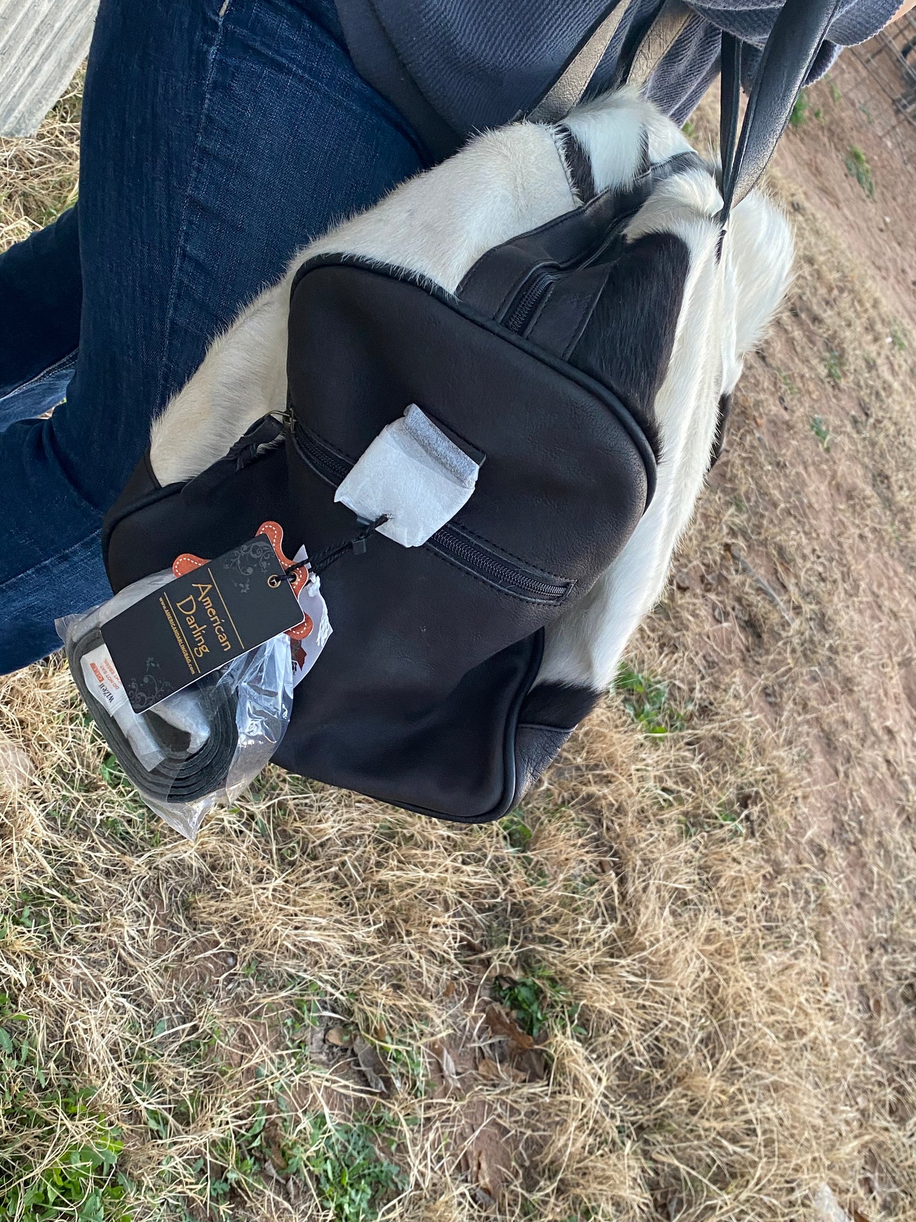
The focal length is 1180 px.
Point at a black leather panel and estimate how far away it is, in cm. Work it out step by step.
Pixel: (486, 402)
Edges: (296, 292), (629, 531)
Size in the image = √((629 − 296)² + (531 − 292)²) = 410 px
True size ≈ 20.2 cm
Depth = focal length × true size / size in the image = 1180 × 20.2 / 410 = 58.1 cm
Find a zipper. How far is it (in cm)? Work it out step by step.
Pixel: (446, 535)
Edges: (292, 437), (561, 602)
Size in the image = √((561 − 292)² + (602 − 437)²) = 316 px
True size ≈ 16.2 cm
Depth = focal length × true size / size in the image = 1180 × 16.2 / 316 = 60.5 cm
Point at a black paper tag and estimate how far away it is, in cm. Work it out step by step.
Pixel: (201, 623)
Edges: (118, 672), (283, 572)
Size in the image = √((283 − 118)² + (672 − 572)²) = 193 px
True size ≈ 9.6 cm
Depth = focal length × true size / size in the image = 1180 × 9.6 / 193 = 58.7 cm
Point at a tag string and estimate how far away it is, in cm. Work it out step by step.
Pixel: (338, 550)
Edges: (288, 577), (387, 519)
Size in the image = √((387 − 288)² + (577 − 519)²) = 115 px
True size ≈ 5.9 cm
Depth = focal length × true size / size in the image = 1180 × 5.9 / 115 = 60.5 cm
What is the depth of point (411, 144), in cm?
68.1
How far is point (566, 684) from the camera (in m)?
0.690
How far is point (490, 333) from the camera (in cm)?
57.3
